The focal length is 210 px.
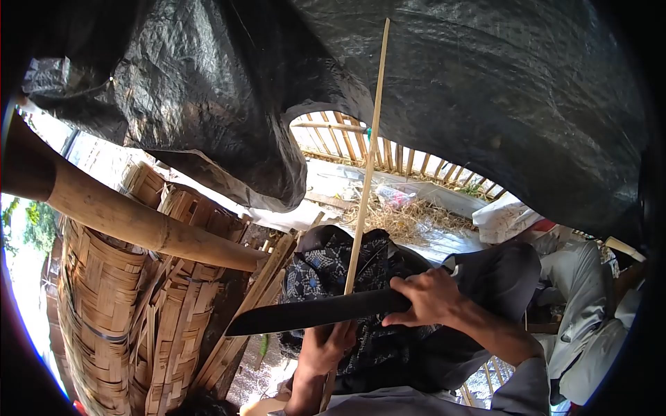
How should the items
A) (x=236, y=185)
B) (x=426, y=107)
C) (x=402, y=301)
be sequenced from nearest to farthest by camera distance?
(x=402, y=301) < (x=426, y=107) < (x=236, y=185)

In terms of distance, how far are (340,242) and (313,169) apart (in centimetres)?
122.5

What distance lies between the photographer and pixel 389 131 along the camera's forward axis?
817 mm

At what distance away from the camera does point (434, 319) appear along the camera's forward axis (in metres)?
0.25

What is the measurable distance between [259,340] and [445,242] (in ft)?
3.43

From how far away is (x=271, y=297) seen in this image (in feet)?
2.07

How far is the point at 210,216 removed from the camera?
0.56m

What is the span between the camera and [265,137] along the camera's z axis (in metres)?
0.67

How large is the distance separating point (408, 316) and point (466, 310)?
9.2cm

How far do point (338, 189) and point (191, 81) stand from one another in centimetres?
111.0

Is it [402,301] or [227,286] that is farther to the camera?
[227,286]

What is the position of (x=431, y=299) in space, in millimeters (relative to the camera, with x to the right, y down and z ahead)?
(146, 142, 251)

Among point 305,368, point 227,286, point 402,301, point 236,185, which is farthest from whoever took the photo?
point 236,185

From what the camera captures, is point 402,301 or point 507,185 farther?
point 507,185

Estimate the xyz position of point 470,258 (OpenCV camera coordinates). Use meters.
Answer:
(0.367, 0.153, 0.448)

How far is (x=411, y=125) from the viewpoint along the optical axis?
0.71 meters

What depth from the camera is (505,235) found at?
82.5 centimetres

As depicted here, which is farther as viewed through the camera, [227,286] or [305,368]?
[227,286]

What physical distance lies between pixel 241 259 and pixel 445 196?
1138 millimetres

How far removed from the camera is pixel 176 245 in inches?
14.17

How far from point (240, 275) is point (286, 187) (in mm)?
433

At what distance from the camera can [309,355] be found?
21.7cm

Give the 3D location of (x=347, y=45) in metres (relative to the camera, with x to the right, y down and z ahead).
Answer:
(0.053, -0.436, 0.485)
